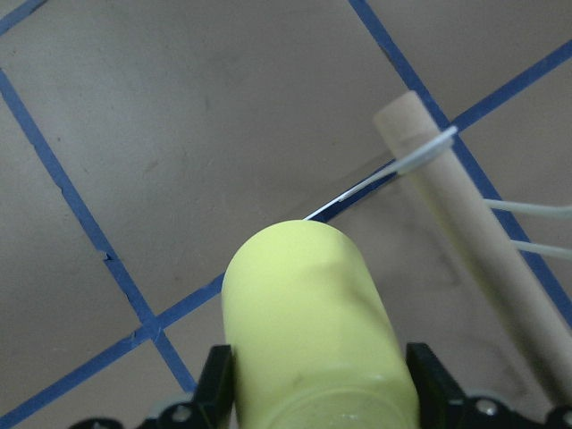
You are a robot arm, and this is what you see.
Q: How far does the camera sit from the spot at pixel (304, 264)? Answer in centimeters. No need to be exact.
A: Approx. 16 cm
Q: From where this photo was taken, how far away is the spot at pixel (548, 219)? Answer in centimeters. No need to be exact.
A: Approx. 27 cm
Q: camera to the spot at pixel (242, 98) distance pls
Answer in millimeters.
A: Approx. 287 mm
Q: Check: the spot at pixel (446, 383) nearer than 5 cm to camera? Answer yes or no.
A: No
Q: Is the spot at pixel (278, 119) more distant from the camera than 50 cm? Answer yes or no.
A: No
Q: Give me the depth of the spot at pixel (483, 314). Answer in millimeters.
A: Approx. 275 mm
